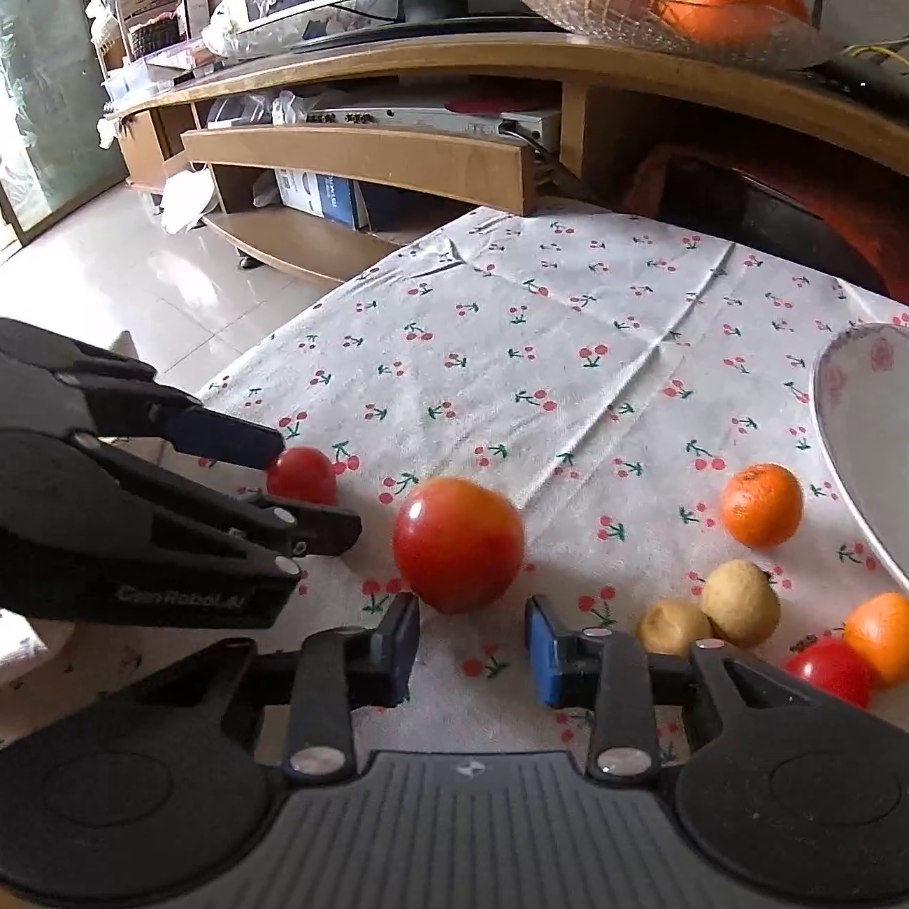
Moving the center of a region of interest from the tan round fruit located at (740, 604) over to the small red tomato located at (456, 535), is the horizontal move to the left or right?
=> left
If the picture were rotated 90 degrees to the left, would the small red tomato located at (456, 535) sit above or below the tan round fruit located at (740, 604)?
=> below
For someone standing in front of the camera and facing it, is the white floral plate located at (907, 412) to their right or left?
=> left
